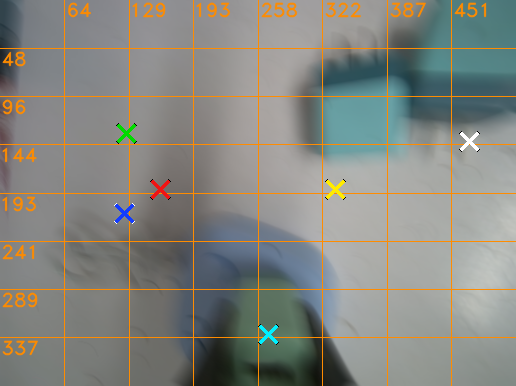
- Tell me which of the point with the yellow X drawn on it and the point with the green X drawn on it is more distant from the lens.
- The point with the green X drawn on it
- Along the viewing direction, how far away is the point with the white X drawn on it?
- 109 mm
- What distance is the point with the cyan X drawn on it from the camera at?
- 68 mm
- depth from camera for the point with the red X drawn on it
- 192 mm
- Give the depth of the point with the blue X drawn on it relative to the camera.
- 212 mm
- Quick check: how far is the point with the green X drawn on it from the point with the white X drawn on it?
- 250 mm
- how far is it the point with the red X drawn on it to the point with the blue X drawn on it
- 50 mm
